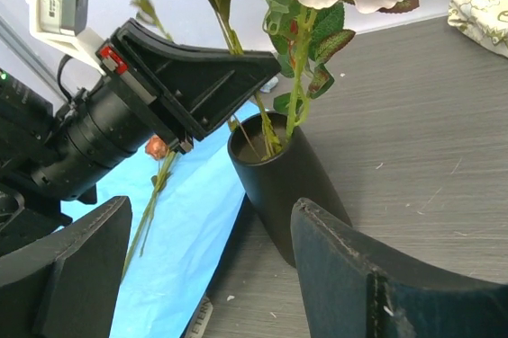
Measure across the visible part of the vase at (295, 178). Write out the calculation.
True span ≈ 7.9 cm
Endpoints: (252, 203), (321, 164)
Span in the image = √((321 - 252)² + (203 - 164)²) = 79 px
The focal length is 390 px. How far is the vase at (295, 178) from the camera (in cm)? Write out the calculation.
Depth = focal length · true span / span in the image = 390 · 7.9 / 79 = 39.0 cm
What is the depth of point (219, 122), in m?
0.300
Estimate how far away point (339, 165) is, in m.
0.566
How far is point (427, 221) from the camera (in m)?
0.464
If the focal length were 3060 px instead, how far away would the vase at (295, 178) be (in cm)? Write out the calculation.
Depth = focal length · true span / span in the image = 3060 · 7.9 / 79 = 306.0 cm
